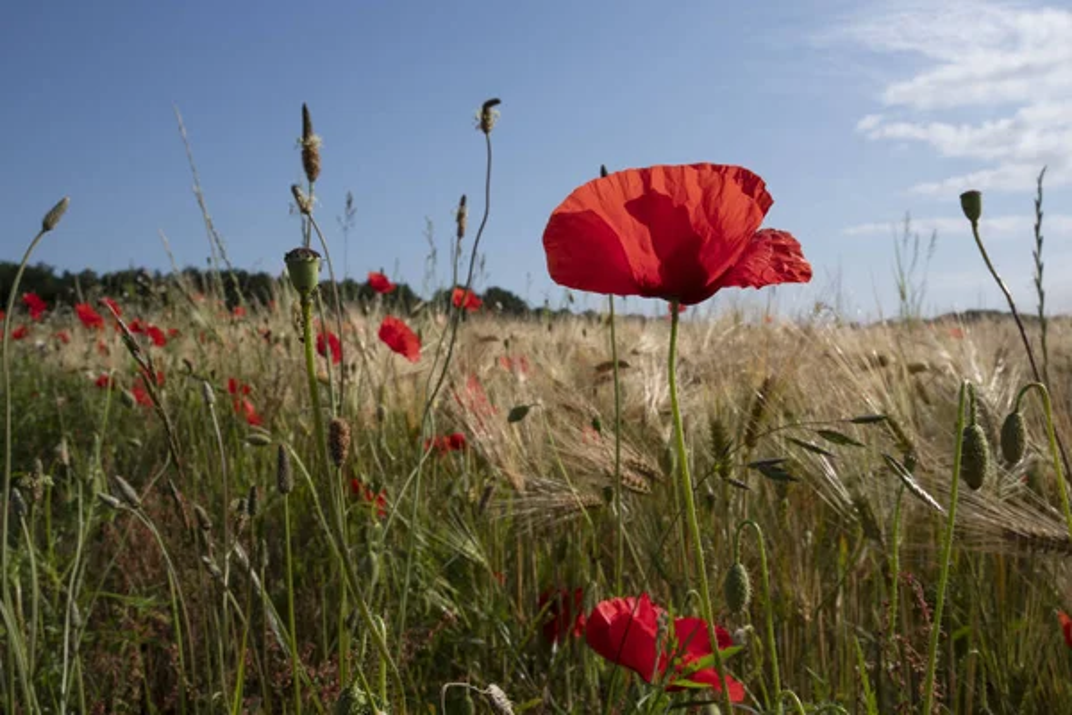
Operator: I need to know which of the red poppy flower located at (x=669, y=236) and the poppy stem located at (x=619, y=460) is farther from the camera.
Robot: The poppy stem
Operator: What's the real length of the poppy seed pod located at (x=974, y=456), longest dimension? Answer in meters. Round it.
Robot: Approx. 0.02 m
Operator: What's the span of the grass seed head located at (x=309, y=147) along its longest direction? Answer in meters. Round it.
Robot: Approx. 0.03 m
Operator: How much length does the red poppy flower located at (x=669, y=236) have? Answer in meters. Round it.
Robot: Approx. 0.07 m
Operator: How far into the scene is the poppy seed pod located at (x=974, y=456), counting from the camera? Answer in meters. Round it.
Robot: Approx. 0.39 m
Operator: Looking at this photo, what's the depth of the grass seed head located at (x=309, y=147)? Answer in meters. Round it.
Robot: Approx. 0.47 m
